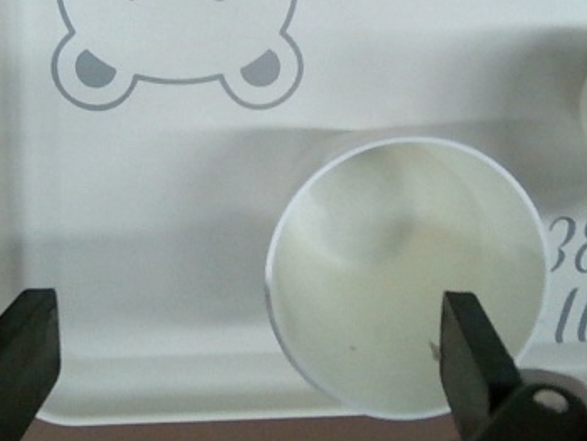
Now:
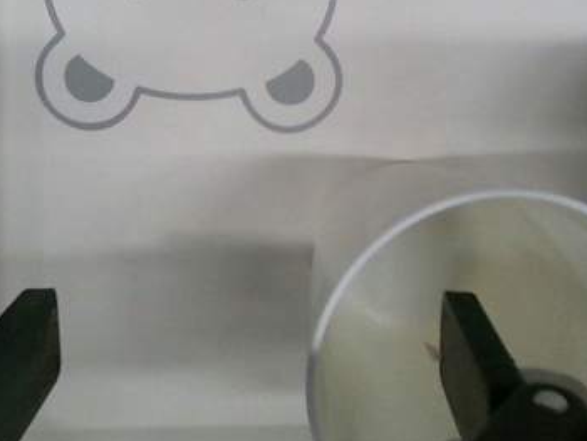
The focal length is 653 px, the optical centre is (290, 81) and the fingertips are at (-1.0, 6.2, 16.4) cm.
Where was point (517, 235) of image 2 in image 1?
[447, 190]
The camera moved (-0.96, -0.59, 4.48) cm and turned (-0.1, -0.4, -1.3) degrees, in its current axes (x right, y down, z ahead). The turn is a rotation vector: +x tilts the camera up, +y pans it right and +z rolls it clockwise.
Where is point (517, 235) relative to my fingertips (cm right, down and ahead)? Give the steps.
Match in image 1: (447, 190)
Lens distortion: small
Without the rotation = (447, 190) rotated by (0.1, 0.4, 1.3) degrees = (449, 193)
Shift in x = 449 - 517 = -68 px
Pixels from centre = 449 - 290 = 159 px
Depth = (focal length × move right - pixels from centre × move ahead) / shift = (653 × (-0.96) - 159 × 4.48) / (-68) = (-626.88 - 712.32) / (-68) = -1339.2 / (-68) = 19.7 cm
Right of the camera = (x - centre x) × depth / focal length = (517 - 290) × 19.7 / 653 = 6.8 cm
Down from the camera = (y - centre y) × depth / focal length = (235 - 81) × 19.7 / 653 = 4.6 cm
Offset = (right, down, depth) - fingertips = (6.8, 4.6, 19.7) - (-1.0, 6.2, 16.4) = (7.8, -1.6, 3.3) cm
Between the fingers? no
